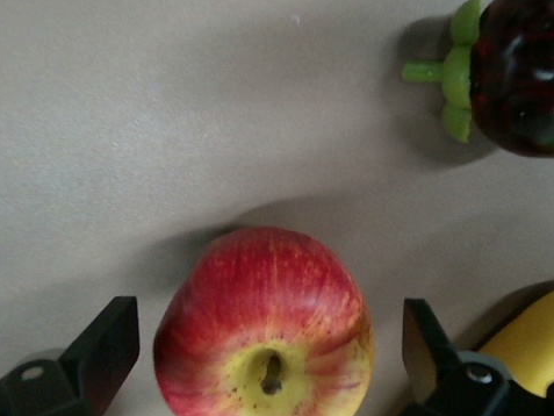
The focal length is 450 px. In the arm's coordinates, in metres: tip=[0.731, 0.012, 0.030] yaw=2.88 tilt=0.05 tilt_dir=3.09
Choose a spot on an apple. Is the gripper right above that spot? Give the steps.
Apple: at (263, 344)
Where the gripper would land: (270, 322)
Offset right in the picture ≈ -0.002 m
Offset up in the picture ≈ 0.008 m (measured parallel to the ground, though from here the point appears below the landing spot)
Picture right, in the arm's axes = (cos(yaw), sin(yaw)) = (cos(2.88), sin(2.88)) = (-0.966, 0.259)
Picture up, in the arm's axes = (-sin(yaw), cos(yaw)) = (-0.259, -0.966)
Move = offset right × picture right + offset up × picture up = -0.002 × (-0.966, 0.259) + 0.008 × (-0.259, -0.966) = (0.000, -0.008) m
Target = tip + move = (0.731, 0.012) + (0.000, -0.008) = (0.731, 0.004) m
Distance to move = √(0.000² + (-0.008)²) = 0.008 m
Lined up (within 0.02 m)? 0.008 < 0.02, so yes
